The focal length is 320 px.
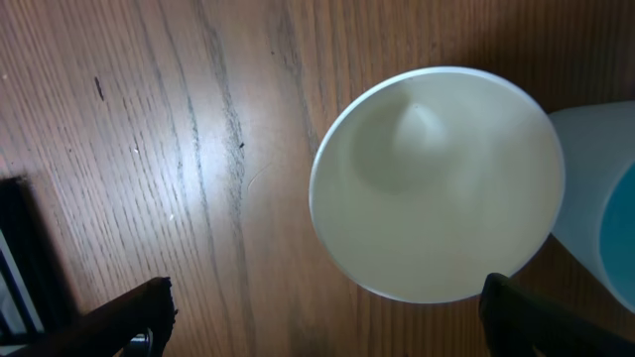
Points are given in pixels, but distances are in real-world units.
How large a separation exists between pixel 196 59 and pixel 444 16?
0.445ft

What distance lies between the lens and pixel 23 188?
215mm

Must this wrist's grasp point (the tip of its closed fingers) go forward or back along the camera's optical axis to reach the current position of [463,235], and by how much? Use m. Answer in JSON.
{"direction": "forward", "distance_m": 0.037}

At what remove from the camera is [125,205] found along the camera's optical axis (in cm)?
21.1

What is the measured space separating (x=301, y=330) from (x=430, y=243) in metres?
0.132

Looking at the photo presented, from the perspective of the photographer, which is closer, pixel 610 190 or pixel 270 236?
pixel 610 190

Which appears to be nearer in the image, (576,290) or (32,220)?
(576,290)

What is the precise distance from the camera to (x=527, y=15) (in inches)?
6.31

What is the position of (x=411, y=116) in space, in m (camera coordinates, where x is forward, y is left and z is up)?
(0.167, -0.047, 0.033)

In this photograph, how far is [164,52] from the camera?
182 mm

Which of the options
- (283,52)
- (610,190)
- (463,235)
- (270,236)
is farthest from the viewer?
(270,236)

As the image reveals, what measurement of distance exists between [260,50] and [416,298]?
0.146 meters

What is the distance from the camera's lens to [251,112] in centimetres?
18.6

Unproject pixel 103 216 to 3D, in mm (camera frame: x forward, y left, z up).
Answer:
(214, 146, -25)

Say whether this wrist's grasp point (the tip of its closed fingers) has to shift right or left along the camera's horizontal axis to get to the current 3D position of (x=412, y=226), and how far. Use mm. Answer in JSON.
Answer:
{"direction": "right", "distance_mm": 43}

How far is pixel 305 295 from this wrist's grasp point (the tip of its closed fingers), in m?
0.128

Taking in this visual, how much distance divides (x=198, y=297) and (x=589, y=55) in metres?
0.273

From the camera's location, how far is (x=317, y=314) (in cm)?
21.8

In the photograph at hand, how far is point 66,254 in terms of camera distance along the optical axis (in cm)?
22.5

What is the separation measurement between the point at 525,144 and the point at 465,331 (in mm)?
156

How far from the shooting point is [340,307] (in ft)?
0.706

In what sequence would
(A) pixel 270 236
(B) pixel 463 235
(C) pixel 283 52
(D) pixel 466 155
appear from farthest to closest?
1. (A) pixel 270 236
2. (C) pixel 283 52
3. (D) pixel 466 155
4. (B) pixel 463 235

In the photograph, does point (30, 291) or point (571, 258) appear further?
point (30, 291)

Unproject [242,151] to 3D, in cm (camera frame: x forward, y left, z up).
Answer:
(19.3, 4.7, 1.7)

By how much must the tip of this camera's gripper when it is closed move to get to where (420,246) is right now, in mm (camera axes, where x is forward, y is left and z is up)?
(40, -43, 5)

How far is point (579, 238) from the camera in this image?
0.109 meters

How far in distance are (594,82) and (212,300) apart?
0.263m
